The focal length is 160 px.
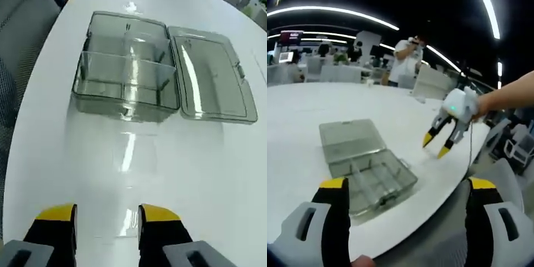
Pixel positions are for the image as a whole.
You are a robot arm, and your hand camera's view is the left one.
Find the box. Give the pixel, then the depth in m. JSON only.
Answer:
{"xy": [126, 73], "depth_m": 0.199}

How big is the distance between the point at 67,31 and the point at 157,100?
0.655 ft

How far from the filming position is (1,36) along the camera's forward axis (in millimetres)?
150

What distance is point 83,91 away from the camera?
0.659 ft

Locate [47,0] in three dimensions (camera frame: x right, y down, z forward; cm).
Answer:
(-15.6, -27.7, 21.0)

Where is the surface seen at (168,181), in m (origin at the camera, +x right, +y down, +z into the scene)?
(0.046, 0.060, 0.196)

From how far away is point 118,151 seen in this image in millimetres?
191

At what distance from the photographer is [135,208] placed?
17.7cm

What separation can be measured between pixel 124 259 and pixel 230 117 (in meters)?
0.219

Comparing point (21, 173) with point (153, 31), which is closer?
point (21, 173)

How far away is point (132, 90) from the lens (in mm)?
218

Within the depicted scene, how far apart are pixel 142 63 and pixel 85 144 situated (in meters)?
0.117

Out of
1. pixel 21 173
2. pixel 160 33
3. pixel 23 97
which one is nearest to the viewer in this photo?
pixel 21 173

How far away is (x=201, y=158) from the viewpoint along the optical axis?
21.8 centimetres

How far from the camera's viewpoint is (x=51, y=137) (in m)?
0.175

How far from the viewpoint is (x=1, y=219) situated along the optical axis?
0.132 meters

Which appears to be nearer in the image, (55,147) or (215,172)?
(55,147)

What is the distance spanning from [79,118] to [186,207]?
18.2 cm
